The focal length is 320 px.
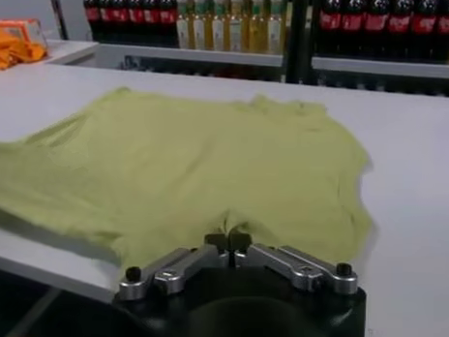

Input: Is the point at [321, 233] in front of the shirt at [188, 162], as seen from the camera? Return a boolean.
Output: True
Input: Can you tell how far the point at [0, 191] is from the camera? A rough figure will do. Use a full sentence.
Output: The z-distance from the camera to the point at [0, 191] is 37 cm.
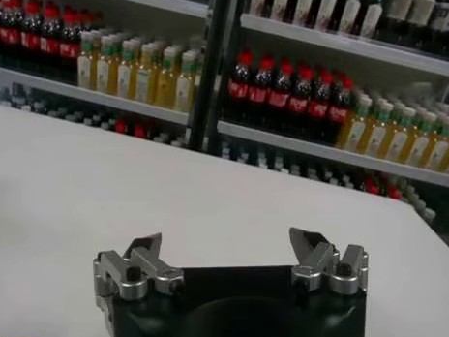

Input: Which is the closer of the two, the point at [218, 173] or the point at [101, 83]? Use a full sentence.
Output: Of the point at [218, 173] and the point at [101, 83], the camera is closer to the point at [218, 173].
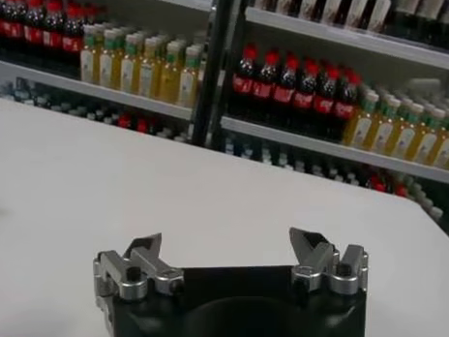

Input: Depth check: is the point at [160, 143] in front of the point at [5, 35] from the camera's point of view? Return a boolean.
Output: True
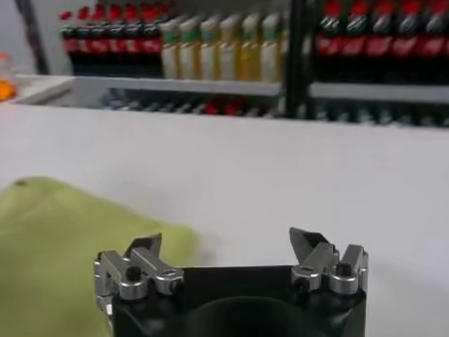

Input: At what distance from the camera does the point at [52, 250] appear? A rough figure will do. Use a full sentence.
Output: The range from the camera to the point at [52, 250] is 32 cm.
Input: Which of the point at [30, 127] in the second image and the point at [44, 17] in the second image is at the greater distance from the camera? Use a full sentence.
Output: Comparing the point at [30, 127] in the second image with the point at [44, 17] in the second image, the object at greater depth is the point at [44, 17] in the second image.
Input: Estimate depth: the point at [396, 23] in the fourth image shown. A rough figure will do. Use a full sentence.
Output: The z-distance from the camera to the point at [396, 23] in the fourth image shown is 95 cm.
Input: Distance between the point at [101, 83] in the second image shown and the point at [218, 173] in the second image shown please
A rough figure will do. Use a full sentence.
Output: Measured in 3D, the distance from the point at [101, 83] in the second image shown to the point at [218, 173] in the second image shown is 77 cm.
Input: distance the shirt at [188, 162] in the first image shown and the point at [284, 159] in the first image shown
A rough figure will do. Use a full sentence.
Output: The segment joining the shirt at [188, 162] in the first image shown and the point at [284, 159] in the first image shown has a length of 14 cm.
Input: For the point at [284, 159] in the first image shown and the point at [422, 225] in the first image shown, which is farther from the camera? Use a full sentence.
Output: Between the point at [284, 159] in the first image shown and the point at [422, 225] in the first image shown, the greater distance from the camera belongs to the point at [284, 159] in the first image shown.
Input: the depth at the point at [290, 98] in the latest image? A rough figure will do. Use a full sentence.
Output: Seen from the camera, the point at [290, 98] in the latest image lies at a depth of 101 cm.
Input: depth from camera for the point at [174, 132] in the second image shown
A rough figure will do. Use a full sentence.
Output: The z-distance from the camera to the point at [174, 132] in the second image shown is 136 cm.
